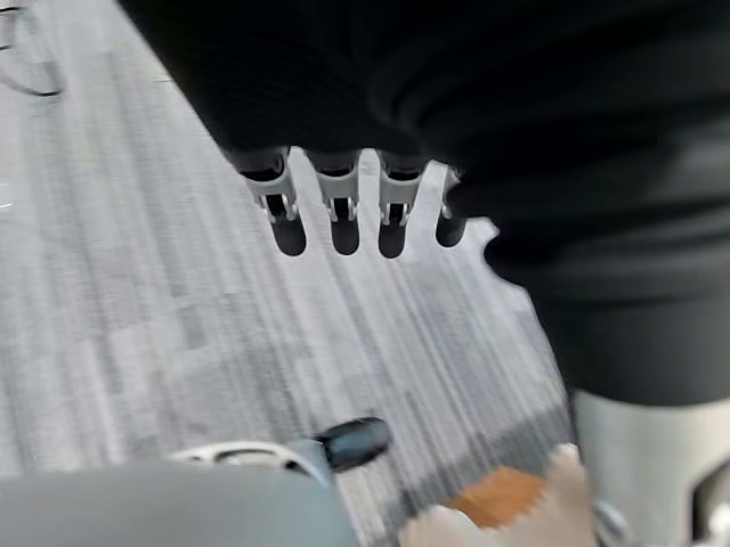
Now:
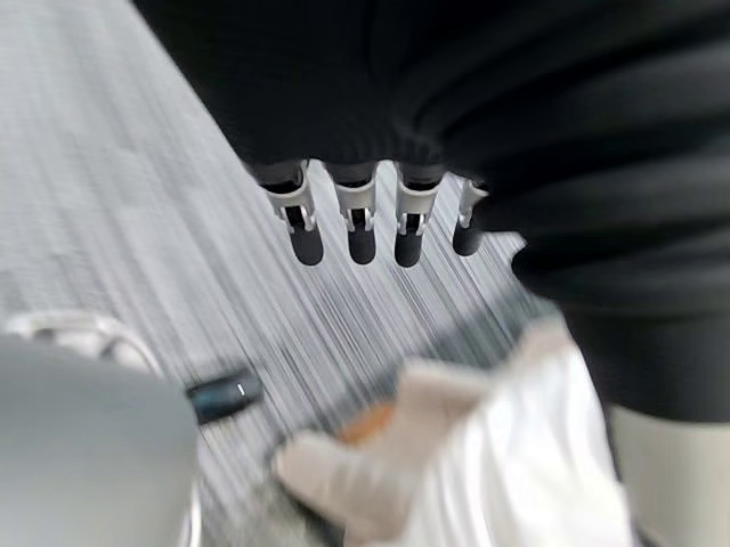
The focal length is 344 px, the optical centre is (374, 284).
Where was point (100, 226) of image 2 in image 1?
[267, 269]
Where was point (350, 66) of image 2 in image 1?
on the gripper
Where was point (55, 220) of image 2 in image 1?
[234, 263]
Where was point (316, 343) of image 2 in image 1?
[440, 394]
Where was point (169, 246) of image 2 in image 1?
[317, 289]
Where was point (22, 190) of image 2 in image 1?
[212, 238]
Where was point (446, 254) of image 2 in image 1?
hidden
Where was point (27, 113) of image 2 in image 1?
[219, 172]
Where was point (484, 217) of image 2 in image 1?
on the gripper
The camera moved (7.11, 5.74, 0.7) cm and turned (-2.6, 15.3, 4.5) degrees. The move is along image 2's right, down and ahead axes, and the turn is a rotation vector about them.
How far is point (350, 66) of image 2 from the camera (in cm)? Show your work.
Match in image 1: it moves with the camera, so can't triangulate
Depth by eye ≈ 6.0 cm
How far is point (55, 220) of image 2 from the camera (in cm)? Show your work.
Match in image 1: (234, 263)
Lens distortion: small
With the camera's turn undone = (234, 263) rotated by (2.6, -15.3, -4.5) degrees = (108, 259)
Disparity in x = 108 - 55 = 53 px
Pixels from centre = 108 - 374 = -266 px
Depth = (focal length × move right - pixels from centre × move ahead) / disparity = (344 × 7.11 - (-266) × 0.7) / 53 = (2445.84 - (-186.2)) / 53 = 2632.04 / 53 = 49.7 cm
